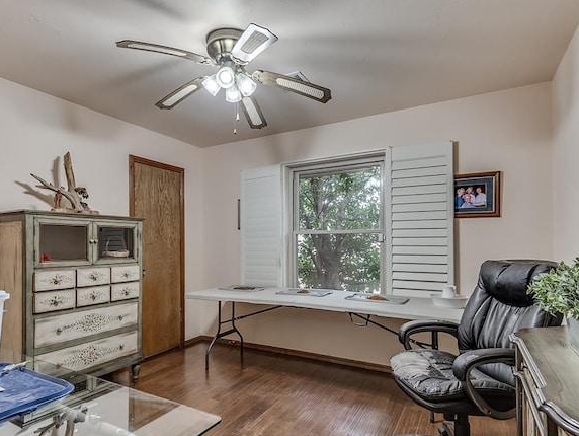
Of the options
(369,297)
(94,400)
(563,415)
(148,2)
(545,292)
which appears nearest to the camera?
(563,415)

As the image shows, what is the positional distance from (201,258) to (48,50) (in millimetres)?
2680

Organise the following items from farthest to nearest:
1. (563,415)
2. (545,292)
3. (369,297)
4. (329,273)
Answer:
(329,273)
(369,297)
(545,292)
(563,415)

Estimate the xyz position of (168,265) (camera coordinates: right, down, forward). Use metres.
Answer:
(-1.38, 0.54, 3.79)

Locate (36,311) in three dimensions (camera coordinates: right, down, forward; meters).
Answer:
(-1.72, 0.64, 2.25)

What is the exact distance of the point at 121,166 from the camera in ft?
11.0

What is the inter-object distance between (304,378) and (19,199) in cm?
275

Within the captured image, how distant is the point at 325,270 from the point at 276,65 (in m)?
2.11

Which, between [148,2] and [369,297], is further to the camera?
[369,297]

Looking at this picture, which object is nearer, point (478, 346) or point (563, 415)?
point (563, 415)

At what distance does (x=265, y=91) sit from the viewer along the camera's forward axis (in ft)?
8.89

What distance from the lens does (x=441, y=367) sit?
6.01 ft

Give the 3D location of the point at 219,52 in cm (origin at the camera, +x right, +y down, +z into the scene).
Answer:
(-41, -96, 197)

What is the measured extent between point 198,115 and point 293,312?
87.3 inches

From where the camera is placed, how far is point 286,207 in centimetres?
374

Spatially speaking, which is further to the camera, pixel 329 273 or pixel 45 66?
pixel 329 273

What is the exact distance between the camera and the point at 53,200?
2776 mm

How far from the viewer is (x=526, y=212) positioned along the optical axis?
2.62 meters

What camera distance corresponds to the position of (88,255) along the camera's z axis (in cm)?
262

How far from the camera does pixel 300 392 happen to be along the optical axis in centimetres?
267

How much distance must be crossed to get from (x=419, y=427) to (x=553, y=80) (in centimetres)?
265

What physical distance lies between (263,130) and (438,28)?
210 cm

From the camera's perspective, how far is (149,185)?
3617 millimetres
